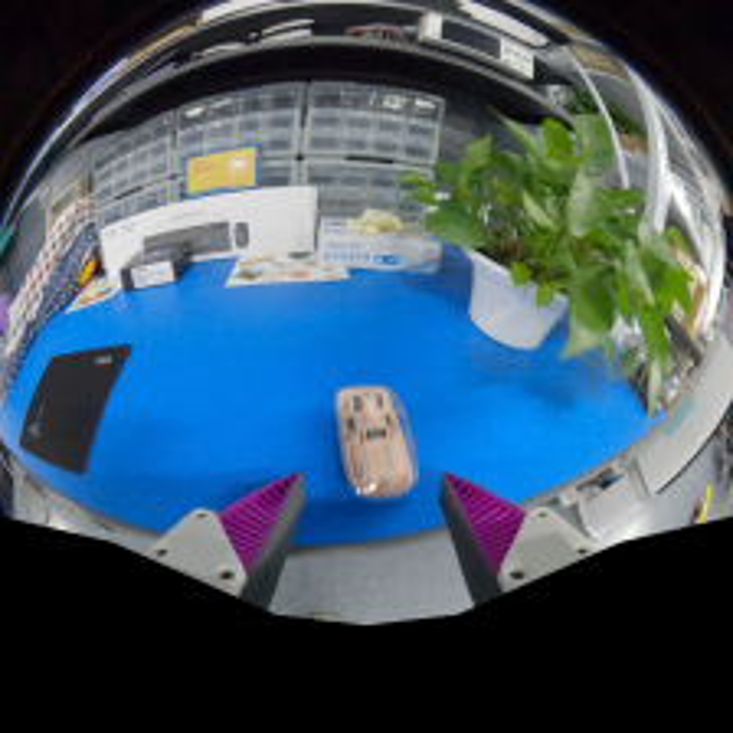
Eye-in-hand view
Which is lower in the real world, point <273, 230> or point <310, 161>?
point <273, 230>

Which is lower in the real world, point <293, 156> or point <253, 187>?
point <253, 187>

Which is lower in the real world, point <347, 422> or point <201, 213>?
point <347, 422>

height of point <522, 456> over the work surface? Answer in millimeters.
0 millimetres

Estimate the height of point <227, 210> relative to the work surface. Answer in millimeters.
106 millimetres

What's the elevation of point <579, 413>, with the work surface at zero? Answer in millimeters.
0 millimetres

